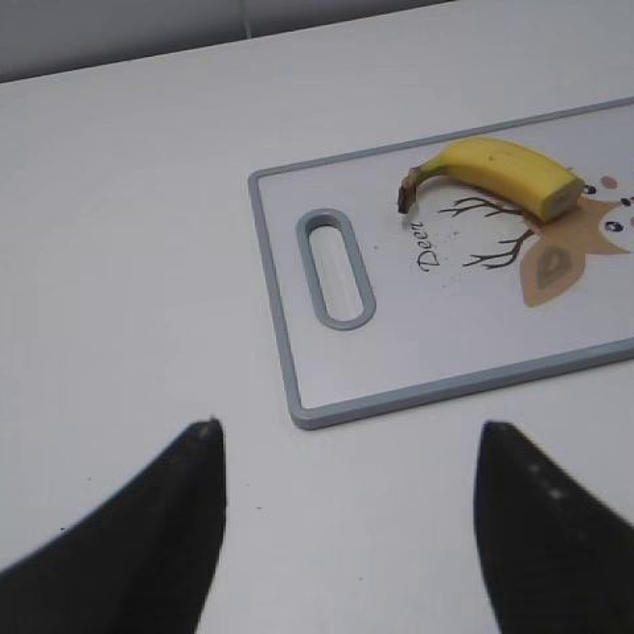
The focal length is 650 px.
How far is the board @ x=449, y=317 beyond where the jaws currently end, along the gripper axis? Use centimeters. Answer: 27.7
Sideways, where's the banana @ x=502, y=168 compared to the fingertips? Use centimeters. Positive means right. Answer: 11.1
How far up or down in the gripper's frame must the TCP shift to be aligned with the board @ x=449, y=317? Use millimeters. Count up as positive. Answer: -84
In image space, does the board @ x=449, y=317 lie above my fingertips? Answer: yes
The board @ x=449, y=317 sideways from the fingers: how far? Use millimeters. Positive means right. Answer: 67
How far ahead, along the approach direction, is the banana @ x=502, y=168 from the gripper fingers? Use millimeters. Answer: 354
